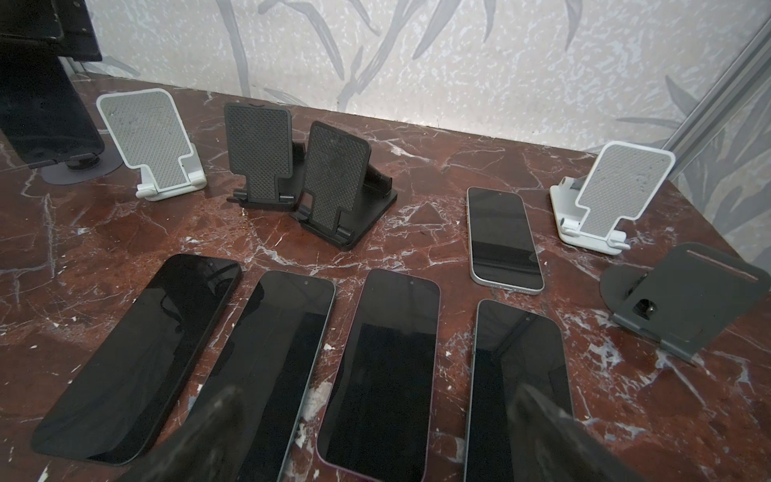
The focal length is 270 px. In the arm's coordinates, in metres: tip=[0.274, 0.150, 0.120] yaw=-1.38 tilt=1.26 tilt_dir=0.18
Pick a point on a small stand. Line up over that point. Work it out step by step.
Small stand: at (351, 193)
Spot straight below the gripper: (369, 461)
Offset right in the image ≈ -0.018 m
Offset up in the image ≈ 0.186 m
Image right, in the arm's axes = (cos(yaw), sin(yaw)) = (cos(-1.38), sin(-1.38)) = (0.190, -0.982)
Image up, in the arm's axes = (-sin(yaw), cos(yaw)) = (0.982, 0.190)
Move = offset right · image right + offset up · image up = -0.018 · (0.190, -0.982) + 0.186 · (0.982, 0.190) = (0.179, 0.053) m
Target = tip + move = (0.274, 0.150) + (0.179, 0.053) = (0.453, 0.203) m
Length of the move = √(0.179² + 0.053²) = 0.187 m
Already lined up (within 0.02 m)? 0.187 ≥ 0.02, so no
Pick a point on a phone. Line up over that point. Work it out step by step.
Phone: at (103, 424)
Spot straight below the gripper: (369, 461)
Offset right in the image ≈ -0.171 m
Offset up in the image ≈ 0.018 m
Image right, in the arm's axes = (cos(yaw), sin(yaw)) = (cos(-1.38), sin(-1.38)) = (0.190, -0.982)
Image up, in the arm's axes = (-sin(yaw), cos(yaw)) = (0.982, 0.190)
Move = offset right · image right + offset up · image up = -0.171 · (0.190, -0.982) + 0.018 · (0.982, 0.190) = (-0.015, 0.171) m
Target = tip + move = (0.274, 0.150) + (-0.015, 0.171) = (0.259, 0.321) m
Length of the move = √((-0.015)² + 0.171²) = 0.172 m
Already lined up (within 0.02 m)? 0.172 ≥ 0.02, so no
